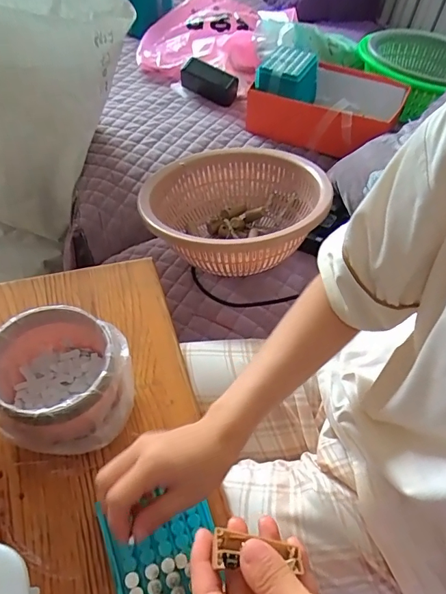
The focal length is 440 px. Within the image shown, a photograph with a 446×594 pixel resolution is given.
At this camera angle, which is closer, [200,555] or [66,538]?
[200,555]

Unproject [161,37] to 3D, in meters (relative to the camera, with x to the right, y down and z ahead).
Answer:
(-0.144, -0.613, 1.049)

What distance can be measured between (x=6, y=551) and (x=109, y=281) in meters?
0.344

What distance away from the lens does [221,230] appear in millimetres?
749

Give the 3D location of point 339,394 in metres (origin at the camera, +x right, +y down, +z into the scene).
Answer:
(0.126, 0.105, 0.474)

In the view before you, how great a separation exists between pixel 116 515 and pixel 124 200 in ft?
1.989

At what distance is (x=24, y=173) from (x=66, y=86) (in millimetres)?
173

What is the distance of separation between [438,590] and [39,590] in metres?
0.331

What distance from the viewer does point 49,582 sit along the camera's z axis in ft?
1.217

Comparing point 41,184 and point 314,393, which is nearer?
point 314,393

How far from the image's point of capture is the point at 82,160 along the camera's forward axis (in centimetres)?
86.4

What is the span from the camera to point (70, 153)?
83.7cm

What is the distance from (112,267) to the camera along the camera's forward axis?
23.02 inches

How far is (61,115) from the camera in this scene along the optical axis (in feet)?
2.541

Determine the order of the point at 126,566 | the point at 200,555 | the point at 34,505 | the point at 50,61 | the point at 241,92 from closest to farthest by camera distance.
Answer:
the point at 200,555, the point at 126,566, the point at 34,505, the point at 50,61, the point at 241,92

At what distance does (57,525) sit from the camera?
398mm

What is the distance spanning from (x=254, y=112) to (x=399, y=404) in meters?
0.677

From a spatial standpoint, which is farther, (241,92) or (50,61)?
(241,92)

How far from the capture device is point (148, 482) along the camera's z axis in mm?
326

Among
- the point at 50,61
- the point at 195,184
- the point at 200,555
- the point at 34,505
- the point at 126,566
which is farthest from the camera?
the point at 195,184

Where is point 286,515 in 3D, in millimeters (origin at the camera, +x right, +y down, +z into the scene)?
(60, 207, 416)

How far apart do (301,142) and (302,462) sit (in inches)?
24.06

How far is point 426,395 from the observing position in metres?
0.331
